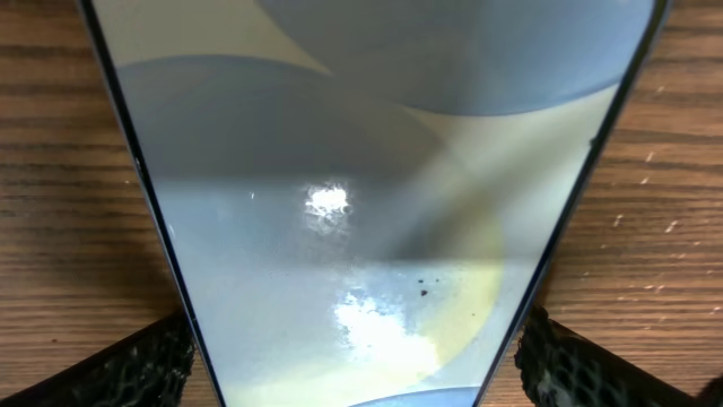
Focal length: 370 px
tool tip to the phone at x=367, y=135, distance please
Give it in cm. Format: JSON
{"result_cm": 5.5}

